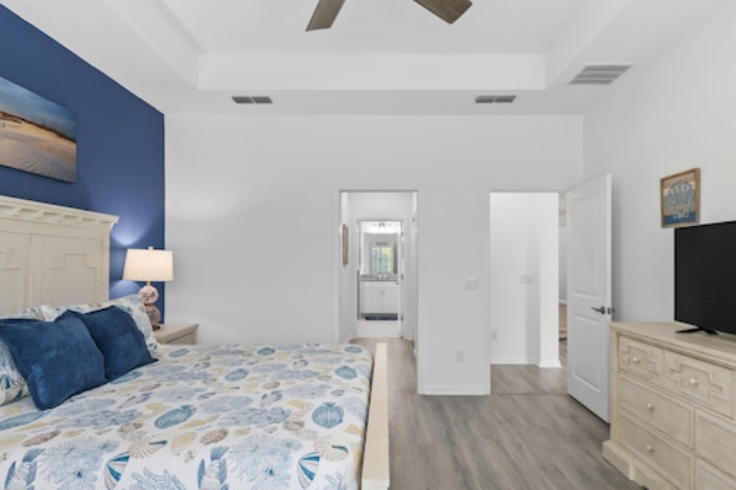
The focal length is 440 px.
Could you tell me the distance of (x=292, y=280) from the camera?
4.36 meters

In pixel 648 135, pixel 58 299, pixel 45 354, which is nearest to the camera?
pixel 45 354

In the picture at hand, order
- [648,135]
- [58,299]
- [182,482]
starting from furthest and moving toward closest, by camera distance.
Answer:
[648,135]
[58,299]
[182,482]

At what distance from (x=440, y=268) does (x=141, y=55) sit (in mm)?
3054

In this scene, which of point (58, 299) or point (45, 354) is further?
point (58, 299)

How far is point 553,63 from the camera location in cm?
347

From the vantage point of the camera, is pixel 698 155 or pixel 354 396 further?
pixel 698 155

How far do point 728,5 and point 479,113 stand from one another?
6.58 ft

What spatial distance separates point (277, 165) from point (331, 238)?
0.90 metres

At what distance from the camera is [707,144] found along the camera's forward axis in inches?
105

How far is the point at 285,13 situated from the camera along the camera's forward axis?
3.06 metres

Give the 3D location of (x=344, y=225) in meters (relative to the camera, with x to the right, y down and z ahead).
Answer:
(-0.33, -0.28, 6.23)

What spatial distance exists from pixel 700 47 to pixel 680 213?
1032 millimetres

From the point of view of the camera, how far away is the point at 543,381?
457 centimetres

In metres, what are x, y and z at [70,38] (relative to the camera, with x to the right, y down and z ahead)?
(-1.92, -1.34, 2.82)

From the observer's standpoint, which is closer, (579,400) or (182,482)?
(182,482)

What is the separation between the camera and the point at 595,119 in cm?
406

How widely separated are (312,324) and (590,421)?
2549 mm

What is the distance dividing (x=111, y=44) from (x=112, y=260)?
158 cm

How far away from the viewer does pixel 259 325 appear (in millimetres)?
4353

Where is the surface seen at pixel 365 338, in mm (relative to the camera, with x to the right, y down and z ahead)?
(-47, 1468, 6861)

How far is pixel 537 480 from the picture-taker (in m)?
2.58

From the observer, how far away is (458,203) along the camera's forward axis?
4314 millimetres
